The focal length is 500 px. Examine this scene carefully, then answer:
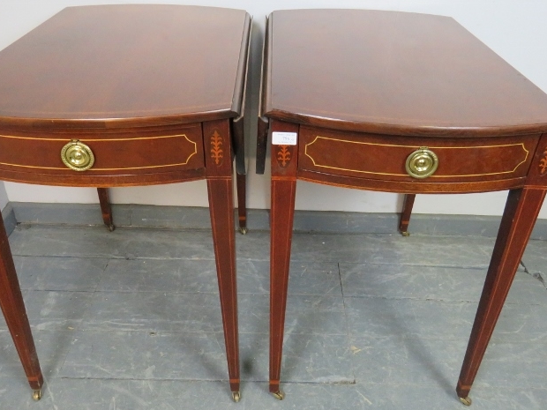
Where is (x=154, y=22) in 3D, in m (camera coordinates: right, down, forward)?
(-0.27, -0.41, 1.12)

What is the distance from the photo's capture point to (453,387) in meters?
1.14

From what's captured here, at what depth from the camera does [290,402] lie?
3.58 ft

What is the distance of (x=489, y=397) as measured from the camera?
1.12m

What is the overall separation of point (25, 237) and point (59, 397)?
66 cm

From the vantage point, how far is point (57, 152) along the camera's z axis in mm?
756

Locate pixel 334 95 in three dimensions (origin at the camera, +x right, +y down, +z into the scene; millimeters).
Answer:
(96, -171, 789)

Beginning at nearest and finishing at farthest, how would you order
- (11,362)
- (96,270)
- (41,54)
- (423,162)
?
1. (423,162)
2. (41,54)
3. (11,362)
4. (96,270)

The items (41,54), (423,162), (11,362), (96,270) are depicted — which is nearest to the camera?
(423,162)

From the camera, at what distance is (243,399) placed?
1.09m

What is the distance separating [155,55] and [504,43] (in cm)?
93

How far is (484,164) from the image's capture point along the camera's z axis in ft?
2.57

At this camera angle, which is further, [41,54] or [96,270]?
[96,270]

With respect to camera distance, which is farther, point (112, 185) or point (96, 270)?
point (96, 270)

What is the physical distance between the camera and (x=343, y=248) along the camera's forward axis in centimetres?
156

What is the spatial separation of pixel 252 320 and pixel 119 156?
67 centimetres

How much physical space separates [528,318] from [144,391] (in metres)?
0.98

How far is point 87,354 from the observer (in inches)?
46.1

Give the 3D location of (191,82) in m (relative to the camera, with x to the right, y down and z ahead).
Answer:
(-0.14, -0.20, 0.81)

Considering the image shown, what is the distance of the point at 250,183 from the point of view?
1551mm

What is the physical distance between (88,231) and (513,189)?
1.25 metres

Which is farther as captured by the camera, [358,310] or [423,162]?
[358,310]

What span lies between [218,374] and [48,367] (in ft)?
1.29
